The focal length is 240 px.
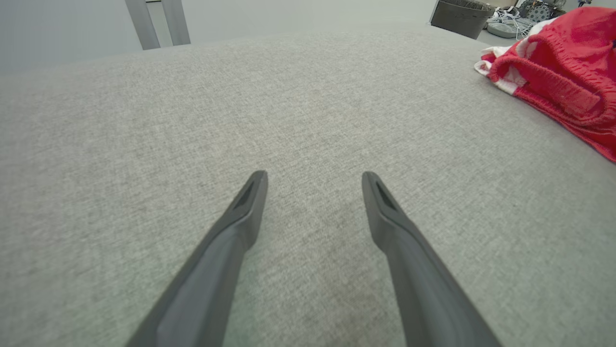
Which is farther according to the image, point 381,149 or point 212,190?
point 381,149

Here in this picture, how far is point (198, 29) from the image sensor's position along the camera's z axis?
50.9 centimetres

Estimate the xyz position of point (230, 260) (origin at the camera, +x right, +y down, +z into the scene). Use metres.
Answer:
(-0.023, 0.028, 0.070)

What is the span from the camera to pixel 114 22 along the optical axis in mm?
424

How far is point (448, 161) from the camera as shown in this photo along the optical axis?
5.57 inches

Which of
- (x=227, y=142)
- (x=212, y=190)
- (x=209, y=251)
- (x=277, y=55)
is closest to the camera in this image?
(x=209, y=251)

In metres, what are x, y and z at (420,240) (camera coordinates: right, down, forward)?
(0.034, 0.022, 0.070)

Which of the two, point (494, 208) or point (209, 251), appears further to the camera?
point (494, 208)

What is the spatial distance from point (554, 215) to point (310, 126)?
14.9 cm

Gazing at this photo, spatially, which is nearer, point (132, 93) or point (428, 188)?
point (428, 188)

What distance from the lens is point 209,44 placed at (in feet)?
0.842

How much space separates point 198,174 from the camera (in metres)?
0.115

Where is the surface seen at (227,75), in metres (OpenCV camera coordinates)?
(-0.065, -0.074, 0.191)

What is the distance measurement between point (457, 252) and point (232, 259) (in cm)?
9.5

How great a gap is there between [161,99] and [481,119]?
0.237 m

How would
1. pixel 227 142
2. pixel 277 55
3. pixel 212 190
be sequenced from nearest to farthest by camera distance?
pixel 212 190 → pixel 227 142 → pixel 277 55

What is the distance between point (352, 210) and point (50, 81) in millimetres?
248

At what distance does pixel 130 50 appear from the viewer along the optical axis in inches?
18.27

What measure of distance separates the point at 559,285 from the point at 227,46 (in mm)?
310

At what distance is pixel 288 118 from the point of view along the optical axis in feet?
0.503

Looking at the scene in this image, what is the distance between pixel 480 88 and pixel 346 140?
6.87 inches

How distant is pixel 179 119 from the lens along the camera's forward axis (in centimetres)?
14.3

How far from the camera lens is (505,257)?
0.104 m
